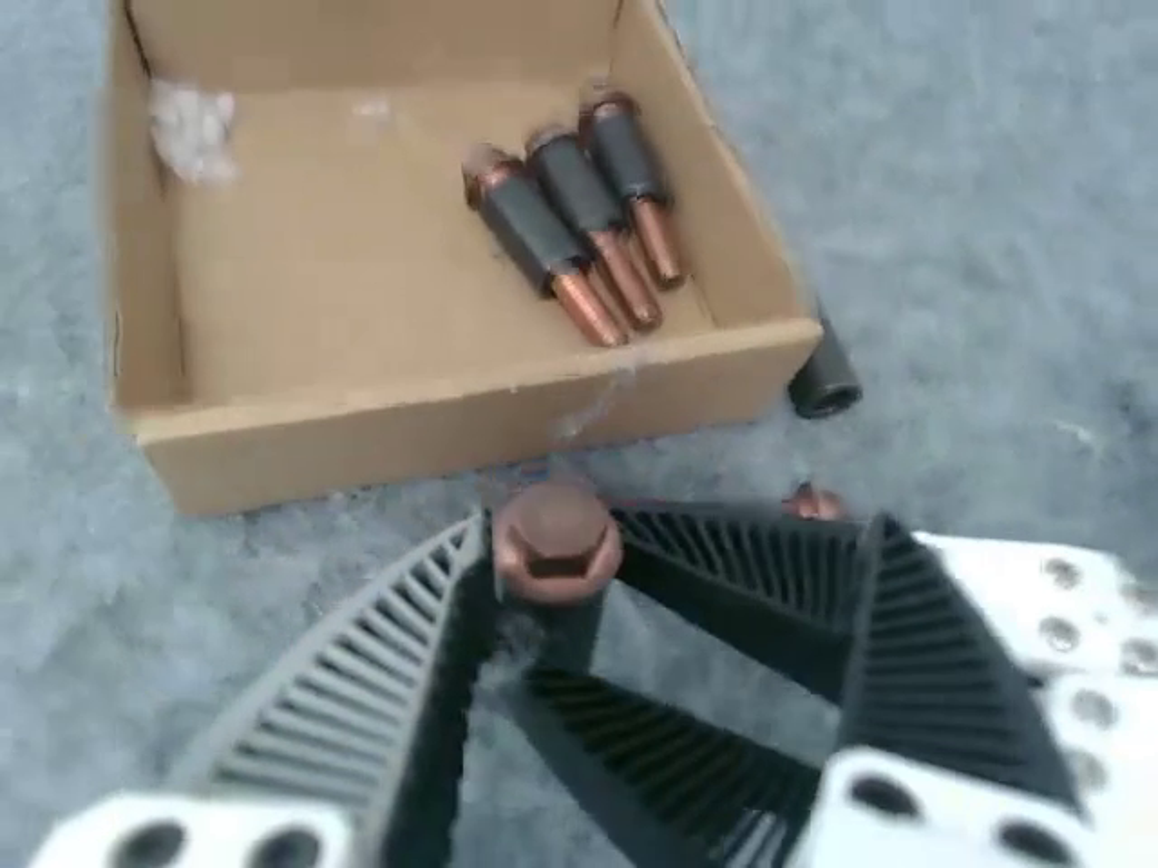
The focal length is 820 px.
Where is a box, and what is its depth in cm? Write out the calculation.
Pixel: (451, 425)
Opposite edges: (106, 259), (779, 236)
Size in the image = sqrt((779 - 106)**2 + (259 - 236)**2) = 673 px
Actual size ~ 15.1 cm
Depth = focal length * actual size / size in the image = 820 * 15.1 / 673 = 18.4 cm
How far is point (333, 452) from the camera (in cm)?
17.3
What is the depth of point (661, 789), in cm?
8.3
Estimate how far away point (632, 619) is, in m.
0.187
